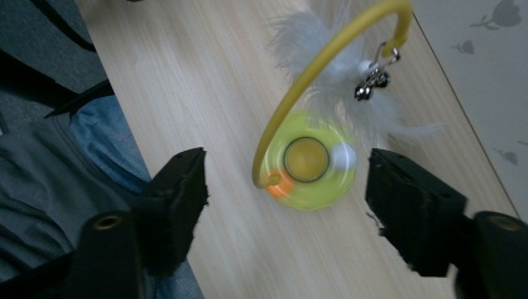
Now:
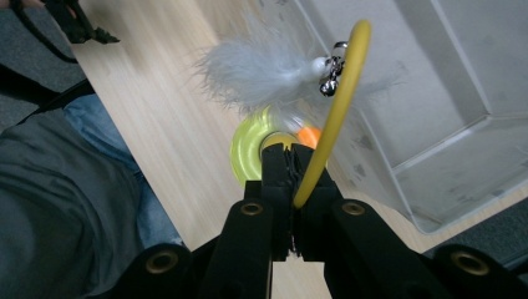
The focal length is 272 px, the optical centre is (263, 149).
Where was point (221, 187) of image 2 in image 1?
[299, 263]
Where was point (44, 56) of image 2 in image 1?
[85, 59]
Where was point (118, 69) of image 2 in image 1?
[150, 55]
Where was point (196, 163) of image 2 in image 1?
[259, 217]
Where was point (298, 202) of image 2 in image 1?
on the gripper
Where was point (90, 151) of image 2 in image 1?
[97, 180]
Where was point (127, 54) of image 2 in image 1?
[165, 31]
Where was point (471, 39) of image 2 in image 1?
out of view
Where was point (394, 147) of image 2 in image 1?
out of view
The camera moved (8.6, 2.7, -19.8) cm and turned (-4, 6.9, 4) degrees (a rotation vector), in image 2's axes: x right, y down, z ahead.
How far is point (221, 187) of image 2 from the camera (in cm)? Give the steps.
Match in image 1: (299, 263)
Lens distortion: small
With the camera's turn undone = (299, 263) rotated by (4, -6.9, -4) degrees = (272, 239)
Disparity in y = 239 - 187 = 52 px
Pixels from centre = 239 - 149 = 90 px
Depth = (focal length * move down - pixels from centre * move ahead) / disparity = (272 * 2.7 - 90 * (-19.8)) / 52 = (734.4 - (-1782)) / 52 = 2516.4 / 52 = 48.4 cm
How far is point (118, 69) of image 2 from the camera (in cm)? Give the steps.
Match in image 1: (150, 55)
Lens distortion: small
With the camera's turn undone = (150, 55) rotated by (4, -6.9, -4) degrees = (98, 37)
Disparity in y = 37 - 69 = -32 px
Pixels from centre = 37 - 149 = -112 px
Depth = (focal length * move down - pixels from centre * move ahead) / disparity = (272 * 2.7 - (-112) * (-19.8)) / (-32) = (734.4 - 2217.6) / (-32) = -1483.2 / (-32) = 46.4 cm
